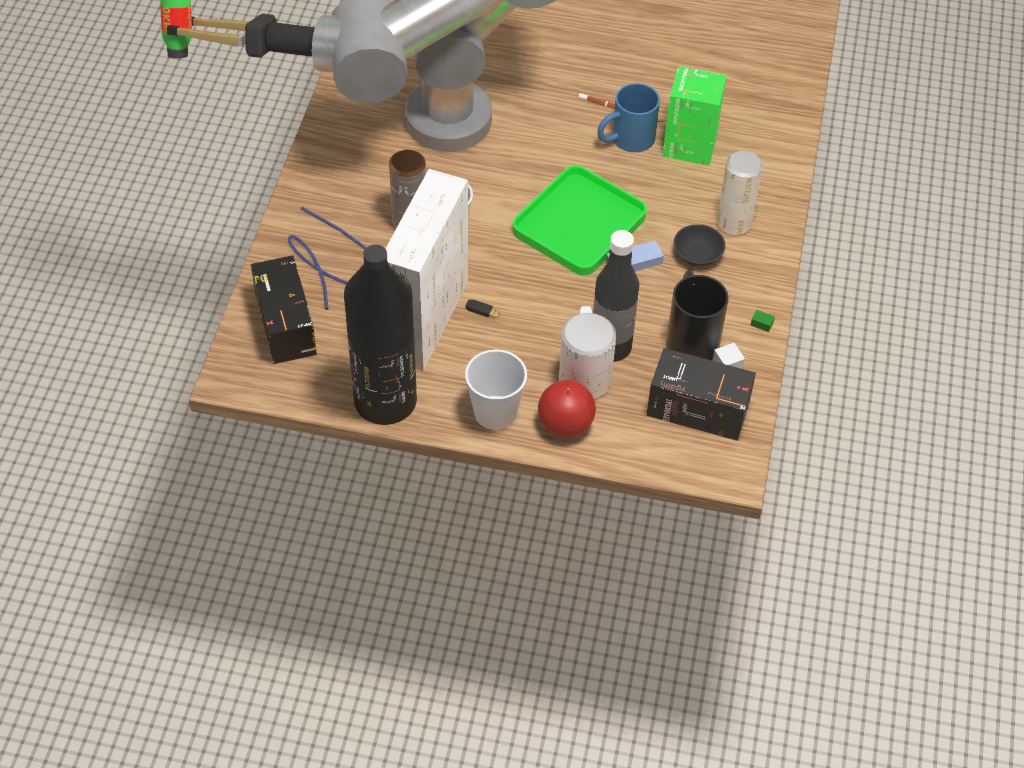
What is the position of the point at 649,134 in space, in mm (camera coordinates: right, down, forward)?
(213, -387, 2679)

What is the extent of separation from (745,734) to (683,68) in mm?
1106

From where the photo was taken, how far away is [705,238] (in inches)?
101.80

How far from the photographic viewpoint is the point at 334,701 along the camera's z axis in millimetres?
2915

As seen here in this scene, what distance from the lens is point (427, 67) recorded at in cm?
255.9

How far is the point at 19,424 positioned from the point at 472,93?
1.160 metres

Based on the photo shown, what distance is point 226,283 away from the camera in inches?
135.83

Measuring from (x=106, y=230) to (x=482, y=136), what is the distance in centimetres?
113.9

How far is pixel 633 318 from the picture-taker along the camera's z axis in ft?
7.871

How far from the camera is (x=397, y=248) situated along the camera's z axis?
2288mm

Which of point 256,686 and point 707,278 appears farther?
point 256,686

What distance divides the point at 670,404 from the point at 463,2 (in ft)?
2.089

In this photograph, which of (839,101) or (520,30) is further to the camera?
(839,101)

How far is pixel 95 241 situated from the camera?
3.509 m

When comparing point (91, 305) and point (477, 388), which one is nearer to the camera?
point (477, 388)

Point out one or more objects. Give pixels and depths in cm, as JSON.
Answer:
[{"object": "mug", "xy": [697, 315], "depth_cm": 248.0}]

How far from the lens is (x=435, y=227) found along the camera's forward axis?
2.312 m

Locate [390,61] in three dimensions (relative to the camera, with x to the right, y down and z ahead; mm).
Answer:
(-169, -448, 2401)
